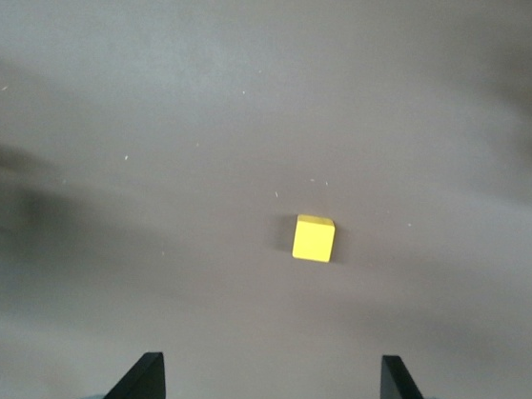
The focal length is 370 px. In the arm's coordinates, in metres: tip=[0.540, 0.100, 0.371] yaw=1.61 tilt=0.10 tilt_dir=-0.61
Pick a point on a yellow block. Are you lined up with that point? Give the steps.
Yellow block: pixel (314, 237)
Going straight down, the gripper lands at: (305, 227)
Offset right in the image ~ 0.011 m
Offset up in the image ~ -0.013 m
Image right, in the arm's axes = (cos(yaw), sin(yaw)) = (cos(1.61), sin(1.61)) = (-0.039, 0.999)
Image up, in the arm's axes = (-sin(yaw), cos(yaw)) = (-0.999, -0.039)
Move = offset right * image right + offset up * image up = 0.011 * (-0.039, 0.999) + (-0.013) * (-0.999, -0.039) = (0.013, 0.011) m
New position = tip + move = (0.540, 0.100) + (0.013, 0.011) = (0.553, 0.111) m
Distance to move = sqrt(0.013**2 + 0.011**2) = 0.017 m
Lined up (within 0.02 m)? 0.017 < 0.02, so yes
